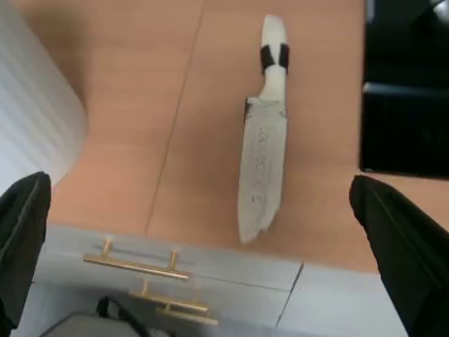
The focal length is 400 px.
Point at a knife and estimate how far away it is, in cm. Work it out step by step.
Location: (266, 110)
Edges: (244, 127), (286, 130)
Span in pixels = √((286 - 244)² + (130 - 127)²) = 42 px
Real span ≈ 4.4 cm
Distance from the camera = focal length × real span / span in pixels = 400 × 4.4 / 42 = 41.9 cm
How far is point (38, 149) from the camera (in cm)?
38.8
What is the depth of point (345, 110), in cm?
43.1
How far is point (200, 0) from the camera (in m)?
0.53
